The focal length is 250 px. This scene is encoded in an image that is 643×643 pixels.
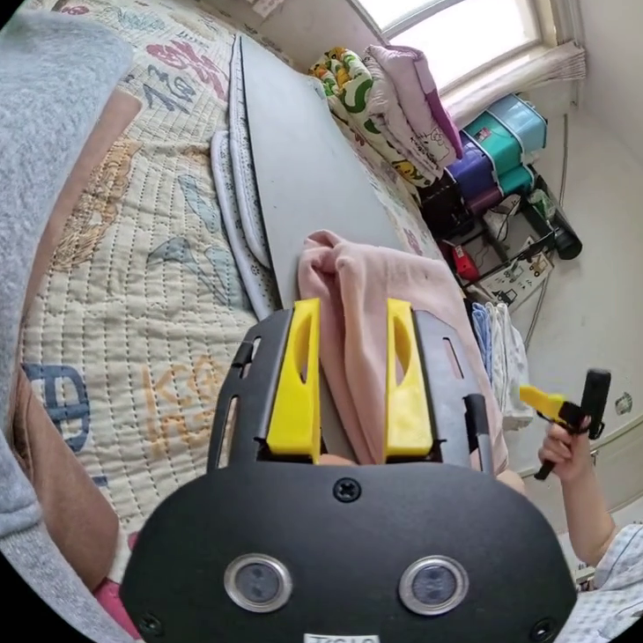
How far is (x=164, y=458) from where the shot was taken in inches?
5.49

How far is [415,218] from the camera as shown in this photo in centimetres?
130.0

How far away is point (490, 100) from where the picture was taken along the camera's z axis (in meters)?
1.350

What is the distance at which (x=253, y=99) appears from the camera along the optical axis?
393 millimetres

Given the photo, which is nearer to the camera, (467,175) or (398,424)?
(398,424)

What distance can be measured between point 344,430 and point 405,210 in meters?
1.225

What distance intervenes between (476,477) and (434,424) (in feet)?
0.071

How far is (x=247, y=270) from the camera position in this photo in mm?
257

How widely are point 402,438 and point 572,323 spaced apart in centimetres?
305.1

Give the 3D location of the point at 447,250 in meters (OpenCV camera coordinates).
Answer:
(1.319, -0.730, 2.304)

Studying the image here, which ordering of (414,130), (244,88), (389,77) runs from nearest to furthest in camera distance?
(244,88) → (389,77) → (414,130)

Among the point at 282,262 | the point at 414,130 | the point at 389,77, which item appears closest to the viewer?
the point at 282,262

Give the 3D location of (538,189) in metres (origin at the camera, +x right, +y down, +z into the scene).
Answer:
(2.192, -1.311, 1.657)

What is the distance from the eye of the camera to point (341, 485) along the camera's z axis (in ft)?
0.169

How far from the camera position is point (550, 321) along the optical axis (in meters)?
1.916

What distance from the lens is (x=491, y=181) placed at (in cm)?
178.0

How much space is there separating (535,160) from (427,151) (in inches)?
77.90

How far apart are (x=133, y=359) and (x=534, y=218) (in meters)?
3.031

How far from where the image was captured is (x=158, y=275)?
186 mm

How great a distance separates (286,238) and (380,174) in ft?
3.709

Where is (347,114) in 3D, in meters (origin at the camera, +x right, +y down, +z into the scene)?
(0.109, -1.111, 1.039)

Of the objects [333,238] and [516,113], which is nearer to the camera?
[333,238]
